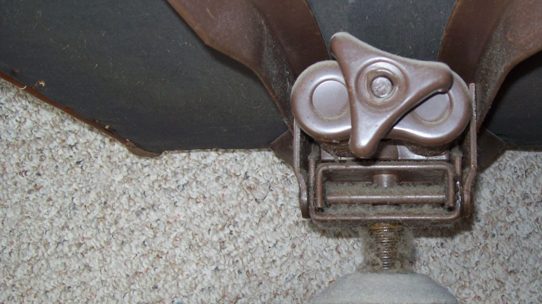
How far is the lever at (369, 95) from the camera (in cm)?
37.1
